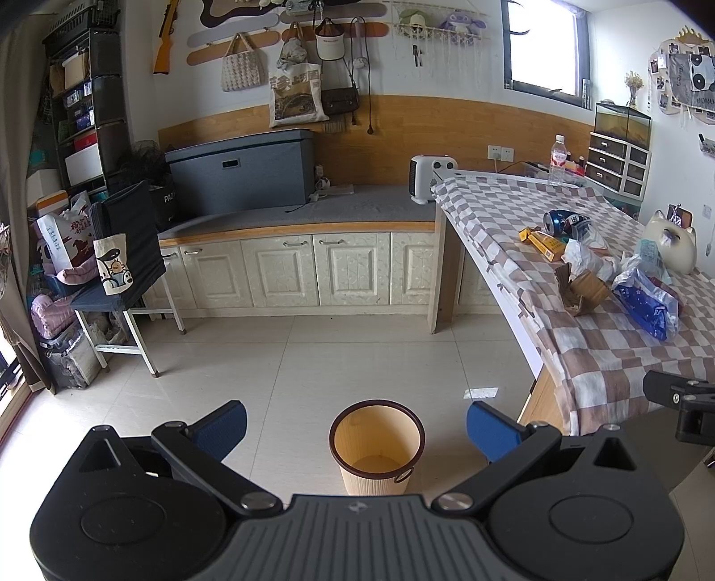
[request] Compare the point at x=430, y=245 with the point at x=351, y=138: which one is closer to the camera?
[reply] The point at x=430, y=245.
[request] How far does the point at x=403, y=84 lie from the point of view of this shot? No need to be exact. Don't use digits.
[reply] One hundred forty-seven centimetres.
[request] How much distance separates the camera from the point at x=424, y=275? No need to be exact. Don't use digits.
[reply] One hundred fifty-five centimetres.
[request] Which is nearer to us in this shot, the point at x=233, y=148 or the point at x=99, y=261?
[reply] The point at x=99, y=261.
